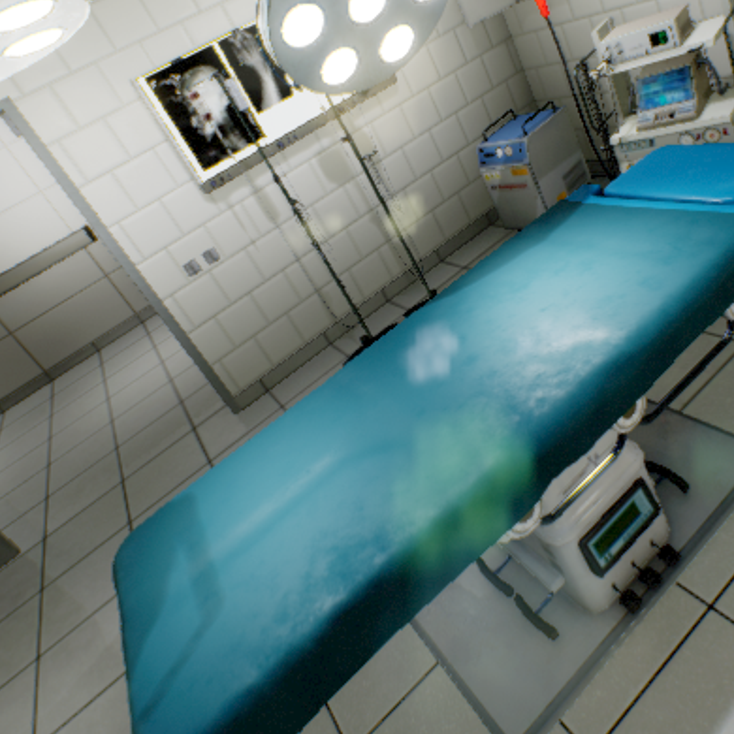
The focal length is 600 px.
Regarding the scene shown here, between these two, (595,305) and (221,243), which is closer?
(595,305)

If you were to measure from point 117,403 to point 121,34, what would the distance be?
296 cm

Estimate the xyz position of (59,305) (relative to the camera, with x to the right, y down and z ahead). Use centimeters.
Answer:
(-305, -67, 629)

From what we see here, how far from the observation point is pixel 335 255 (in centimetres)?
394

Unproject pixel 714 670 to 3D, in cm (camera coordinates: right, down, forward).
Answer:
(89, 76, 161)

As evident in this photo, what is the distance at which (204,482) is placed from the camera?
1737mm

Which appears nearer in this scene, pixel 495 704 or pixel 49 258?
pixel 495 704

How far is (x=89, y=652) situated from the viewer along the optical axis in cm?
292

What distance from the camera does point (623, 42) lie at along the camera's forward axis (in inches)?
96.3

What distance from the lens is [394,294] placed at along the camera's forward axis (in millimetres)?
4185

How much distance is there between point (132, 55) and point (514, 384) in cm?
288

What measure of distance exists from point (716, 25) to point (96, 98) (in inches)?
120

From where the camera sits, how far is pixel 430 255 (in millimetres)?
4216

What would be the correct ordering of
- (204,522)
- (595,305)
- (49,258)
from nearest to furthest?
(595,305), (204,522), (49,258)

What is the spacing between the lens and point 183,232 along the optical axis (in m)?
3.50

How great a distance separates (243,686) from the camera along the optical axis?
1.16 m

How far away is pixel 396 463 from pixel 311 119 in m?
2.71

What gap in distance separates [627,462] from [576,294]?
51 cm

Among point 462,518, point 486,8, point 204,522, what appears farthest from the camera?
point 486,8

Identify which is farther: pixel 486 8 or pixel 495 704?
pixel 486 8

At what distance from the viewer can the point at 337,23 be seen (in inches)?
61.5

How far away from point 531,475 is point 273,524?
596mm

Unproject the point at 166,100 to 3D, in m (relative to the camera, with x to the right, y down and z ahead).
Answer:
(-1.07, -1.44, 3.15)
